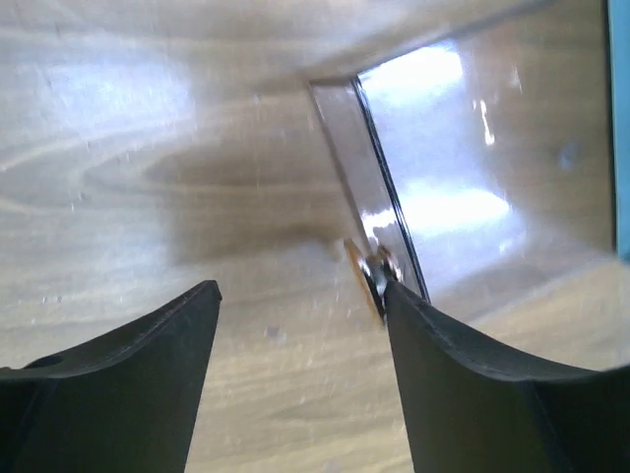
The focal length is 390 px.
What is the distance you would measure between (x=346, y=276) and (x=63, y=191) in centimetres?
13.1

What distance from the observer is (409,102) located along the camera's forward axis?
0.172m

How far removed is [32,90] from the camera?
14.0 centimetres

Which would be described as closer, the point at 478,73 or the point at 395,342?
the point at 395,342

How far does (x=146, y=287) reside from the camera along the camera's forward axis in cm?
17.7

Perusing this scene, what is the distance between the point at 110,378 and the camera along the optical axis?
0.236 feet

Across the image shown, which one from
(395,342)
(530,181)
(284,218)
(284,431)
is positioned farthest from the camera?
(284,431)

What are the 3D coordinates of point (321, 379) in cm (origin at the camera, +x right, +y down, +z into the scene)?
(0.2, 7.9, 21.9)

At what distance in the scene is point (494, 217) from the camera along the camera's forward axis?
204 millimetres

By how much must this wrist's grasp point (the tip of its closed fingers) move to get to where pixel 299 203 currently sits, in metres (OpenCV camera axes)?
(-0.002, -0.036, 0.029)

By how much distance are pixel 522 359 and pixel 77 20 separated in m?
0.173

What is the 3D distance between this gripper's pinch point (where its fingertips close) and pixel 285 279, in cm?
4.3

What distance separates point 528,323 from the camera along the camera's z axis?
0.239 meters

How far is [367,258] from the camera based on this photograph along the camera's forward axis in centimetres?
19.1

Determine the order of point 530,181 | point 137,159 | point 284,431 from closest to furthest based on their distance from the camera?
point 137,159
point 530,181
point 284,431

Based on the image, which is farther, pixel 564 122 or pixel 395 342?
pixel 564 122

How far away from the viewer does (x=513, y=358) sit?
75mm

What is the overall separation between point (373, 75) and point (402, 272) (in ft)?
0.322

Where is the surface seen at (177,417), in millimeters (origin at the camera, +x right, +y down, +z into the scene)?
(-38, 48, 104)

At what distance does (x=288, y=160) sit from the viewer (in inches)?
6.69

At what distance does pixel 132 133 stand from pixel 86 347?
0.319 ft

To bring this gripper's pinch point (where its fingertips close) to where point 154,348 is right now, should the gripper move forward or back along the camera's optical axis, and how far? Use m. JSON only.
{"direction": "back", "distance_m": 0.059}

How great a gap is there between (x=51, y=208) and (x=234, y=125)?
0.270 ft

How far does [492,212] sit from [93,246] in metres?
0.194

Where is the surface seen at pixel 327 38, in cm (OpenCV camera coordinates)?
(0.4, -8.2, 15.5)

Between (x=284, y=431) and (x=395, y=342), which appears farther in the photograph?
(x=284, y=431)

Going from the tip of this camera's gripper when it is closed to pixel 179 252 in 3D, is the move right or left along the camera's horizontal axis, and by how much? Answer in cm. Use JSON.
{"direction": "left", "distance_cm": 5.6}
